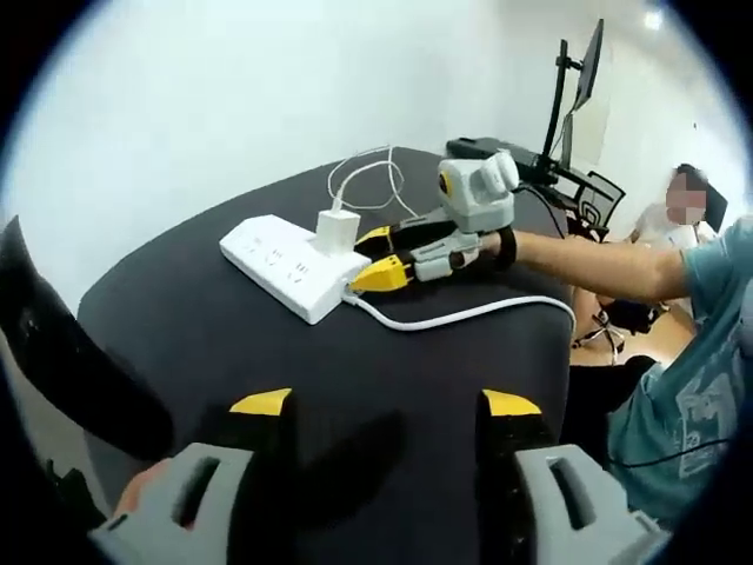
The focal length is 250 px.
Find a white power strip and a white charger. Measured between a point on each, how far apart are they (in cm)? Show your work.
White power strip: at (287, 266), depth ≈ 25.7 cm
White charger: at (338, 231), depth ≈ 25.7 cm
Gap across the image ≈ 6.7 cm
Depth gap = 25.7 − 25.7 = 0.0 cm
Distance = √(gap across the image² + depth gap²) = √(6.7² + 0.0²) = 6.7 cm
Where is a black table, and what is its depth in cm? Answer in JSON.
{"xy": [235, 354], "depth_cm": 20.3}
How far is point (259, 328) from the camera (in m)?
0.229
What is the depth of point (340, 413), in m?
0.175
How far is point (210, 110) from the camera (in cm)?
32.3
